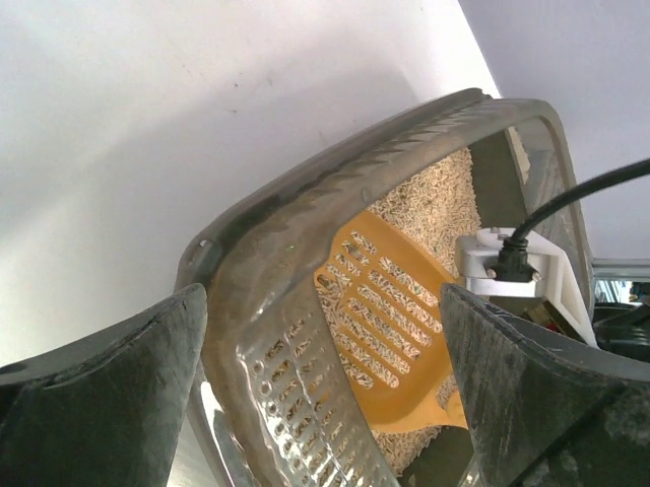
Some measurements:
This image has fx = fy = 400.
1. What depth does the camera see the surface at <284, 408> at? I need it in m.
About 0.172 m.
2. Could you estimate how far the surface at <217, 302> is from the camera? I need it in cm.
About 15.1 cm.
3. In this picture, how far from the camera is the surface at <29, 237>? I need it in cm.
About 17.0 cm.
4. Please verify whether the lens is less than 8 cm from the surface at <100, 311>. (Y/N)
N.
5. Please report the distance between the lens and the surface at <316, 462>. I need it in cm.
About 18.3 cm.
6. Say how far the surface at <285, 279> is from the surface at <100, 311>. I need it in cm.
About 9.5 cm.
